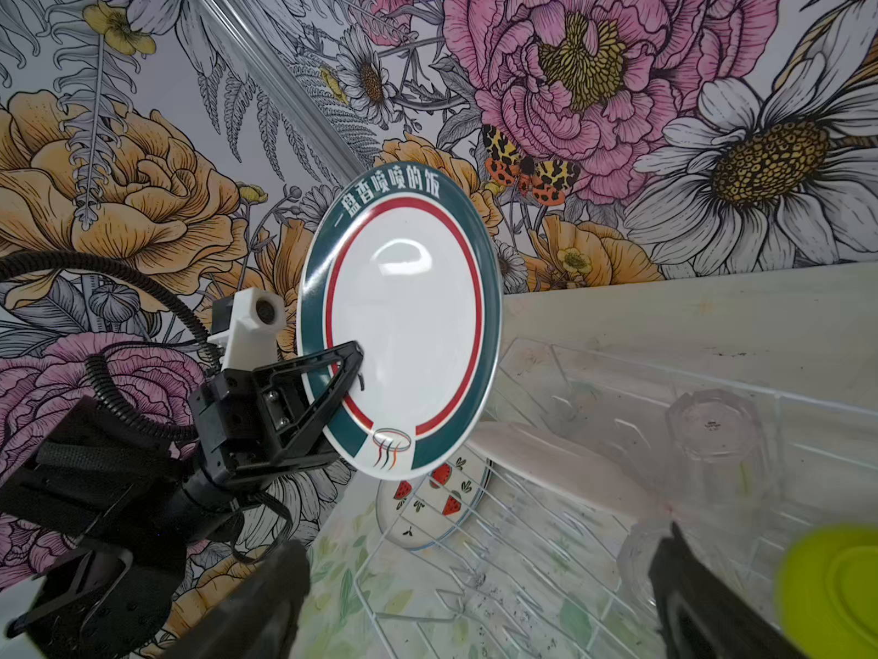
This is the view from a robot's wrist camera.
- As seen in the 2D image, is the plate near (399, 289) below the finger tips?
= no
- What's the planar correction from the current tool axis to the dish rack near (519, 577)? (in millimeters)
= right 50, down 314
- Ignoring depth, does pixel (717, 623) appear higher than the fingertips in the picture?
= no
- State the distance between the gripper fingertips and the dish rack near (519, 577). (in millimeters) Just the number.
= 376
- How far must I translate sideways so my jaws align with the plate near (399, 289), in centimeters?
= left 5.0
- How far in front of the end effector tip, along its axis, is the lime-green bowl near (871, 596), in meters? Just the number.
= 0.065
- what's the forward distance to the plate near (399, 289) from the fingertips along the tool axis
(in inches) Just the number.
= 6.9
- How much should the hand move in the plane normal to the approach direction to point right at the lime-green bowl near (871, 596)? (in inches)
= right 9.0, down 4.9
